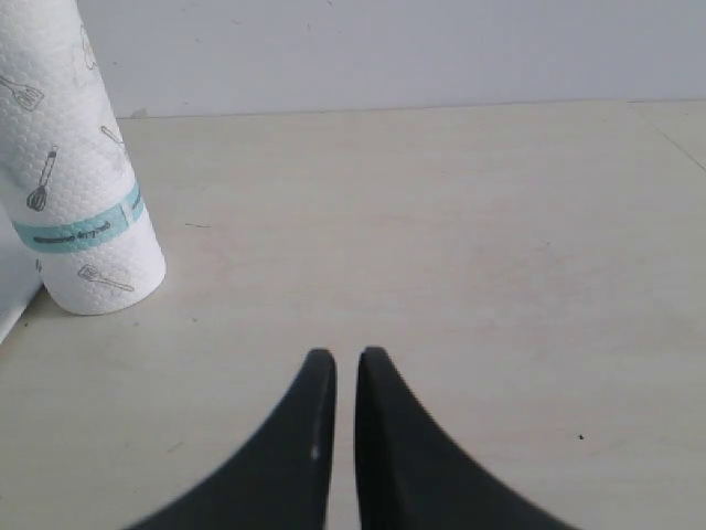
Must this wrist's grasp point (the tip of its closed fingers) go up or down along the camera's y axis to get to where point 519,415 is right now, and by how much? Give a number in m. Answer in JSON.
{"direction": "down", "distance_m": 0.065}

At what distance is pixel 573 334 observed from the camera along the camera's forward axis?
35.1cm

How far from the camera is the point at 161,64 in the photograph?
0.64 meters

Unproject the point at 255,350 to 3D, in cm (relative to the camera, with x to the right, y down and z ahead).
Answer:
(-6.2, 7.0, 35.0)

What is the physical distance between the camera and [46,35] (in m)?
0.29

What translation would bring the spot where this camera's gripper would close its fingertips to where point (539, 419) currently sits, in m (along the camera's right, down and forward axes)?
(0.104, 0.065, 0.181)

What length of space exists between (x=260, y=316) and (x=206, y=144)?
299mm

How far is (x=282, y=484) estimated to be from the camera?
68 millimetres

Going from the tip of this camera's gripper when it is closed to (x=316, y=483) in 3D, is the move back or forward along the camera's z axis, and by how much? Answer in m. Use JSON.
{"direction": "back", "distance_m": 0.050}

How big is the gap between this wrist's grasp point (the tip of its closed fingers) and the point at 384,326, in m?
0.24

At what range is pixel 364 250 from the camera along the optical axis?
17.09 inches

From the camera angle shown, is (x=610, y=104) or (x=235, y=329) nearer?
(x=235, y=329)

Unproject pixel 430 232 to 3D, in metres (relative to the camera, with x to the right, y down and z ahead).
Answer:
(0.066, -0.008, 0.451)

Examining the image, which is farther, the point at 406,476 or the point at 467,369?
the point at 467,369

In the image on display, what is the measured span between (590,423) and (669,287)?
143 mm

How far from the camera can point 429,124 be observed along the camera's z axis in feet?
2.06

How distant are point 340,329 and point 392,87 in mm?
384

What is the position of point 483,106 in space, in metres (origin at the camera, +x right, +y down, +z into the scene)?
(0.162, -0.165, 0.666)

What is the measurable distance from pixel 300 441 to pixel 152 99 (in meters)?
0.66

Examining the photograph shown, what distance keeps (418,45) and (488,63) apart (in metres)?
0.09

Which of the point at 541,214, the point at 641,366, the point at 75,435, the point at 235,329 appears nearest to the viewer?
the point at 75,435

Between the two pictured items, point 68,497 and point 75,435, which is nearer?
point 68,497

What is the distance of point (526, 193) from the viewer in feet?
1.63

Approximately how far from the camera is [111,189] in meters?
0.35

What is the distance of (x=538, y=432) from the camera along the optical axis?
0.29 meters

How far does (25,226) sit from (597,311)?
1.221 ft

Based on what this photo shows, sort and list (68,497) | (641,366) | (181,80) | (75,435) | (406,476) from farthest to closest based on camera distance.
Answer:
(181,80)
(641,366)
(75,435)
(68,497)
(406,476)
